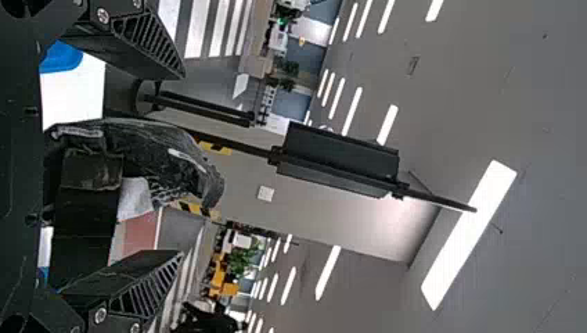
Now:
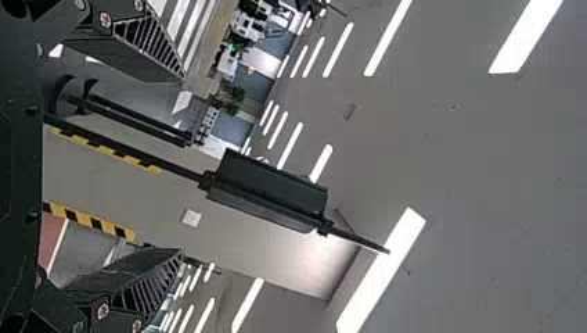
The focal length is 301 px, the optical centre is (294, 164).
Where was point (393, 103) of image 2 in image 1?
[464, 46]
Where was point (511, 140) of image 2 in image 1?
out of view
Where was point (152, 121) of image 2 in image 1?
[218, 107]
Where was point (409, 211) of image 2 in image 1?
[494, 164]
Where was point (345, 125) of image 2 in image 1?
[409, 81]
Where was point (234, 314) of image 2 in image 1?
[316, 281]
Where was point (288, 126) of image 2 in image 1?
[347, 93]
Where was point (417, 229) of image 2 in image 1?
[507, 183]
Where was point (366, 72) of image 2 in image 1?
[428, 17]
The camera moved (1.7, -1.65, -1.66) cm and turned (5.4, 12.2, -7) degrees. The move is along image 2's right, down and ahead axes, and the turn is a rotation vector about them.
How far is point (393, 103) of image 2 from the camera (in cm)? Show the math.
In image 1: (464, 46)
Lens distortion: small
With the camera's turn undone = (464, 46) rotated by (-5.4, -12.2, 7) degrees = (394, 102)
Shift in x = 394 − 393 = 1 px, too small to triangulate
Estimated depth ≈ 332.8 cm
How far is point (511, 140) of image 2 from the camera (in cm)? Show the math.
In image 1: out of view, so can't triangulate
Estimated depth ≈ 182.8 cm
